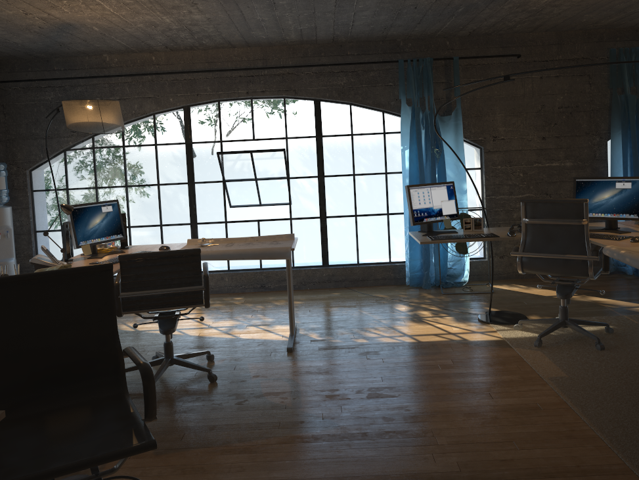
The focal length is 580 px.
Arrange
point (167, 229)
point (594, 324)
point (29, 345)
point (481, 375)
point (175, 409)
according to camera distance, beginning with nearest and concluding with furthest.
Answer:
point (29, 345) < point (175, 409) < point (481, 375) < point (594, 324) < point (167, 229)

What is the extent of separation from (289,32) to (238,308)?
2588 millimetres

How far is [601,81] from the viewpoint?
227 inches

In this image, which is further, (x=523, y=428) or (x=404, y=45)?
(x=404, y=45)

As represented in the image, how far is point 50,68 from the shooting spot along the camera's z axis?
19.0ft

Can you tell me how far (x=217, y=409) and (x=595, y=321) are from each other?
2728 mm

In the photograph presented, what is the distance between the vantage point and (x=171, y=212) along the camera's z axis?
67.4 ft

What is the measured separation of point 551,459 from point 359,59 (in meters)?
4.22

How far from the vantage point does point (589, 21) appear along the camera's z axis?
17.4 feet

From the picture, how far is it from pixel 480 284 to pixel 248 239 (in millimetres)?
2578

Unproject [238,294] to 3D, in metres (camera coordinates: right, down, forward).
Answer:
(-0.83, 0.55, 6.05)

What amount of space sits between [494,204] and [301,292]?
7.16ft

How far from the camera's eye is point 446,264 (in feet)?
19.2

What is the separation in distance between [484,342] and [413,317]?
0.79m

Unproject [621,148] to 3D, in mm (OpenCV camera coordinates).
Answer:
(3048, -923, 5779)

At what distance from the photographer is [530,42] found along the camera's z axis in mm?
5720

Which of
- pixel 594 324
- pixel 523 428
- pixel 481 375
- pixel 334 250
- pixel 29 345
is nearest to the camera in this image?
pixel 29 345

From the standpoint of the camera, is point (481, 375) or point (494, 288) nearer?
point (481, 375)

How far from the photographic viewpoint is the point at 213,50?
18.9 ft

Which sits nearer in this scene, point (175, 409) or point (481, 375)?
point (175, 409)

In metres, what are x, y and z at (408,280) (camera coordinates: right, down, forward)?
(0.90, 0.41, 5.95)

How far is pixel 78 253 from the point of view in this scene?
21503 millimetres

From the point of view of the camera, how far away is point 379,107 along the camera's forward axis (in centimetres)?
583
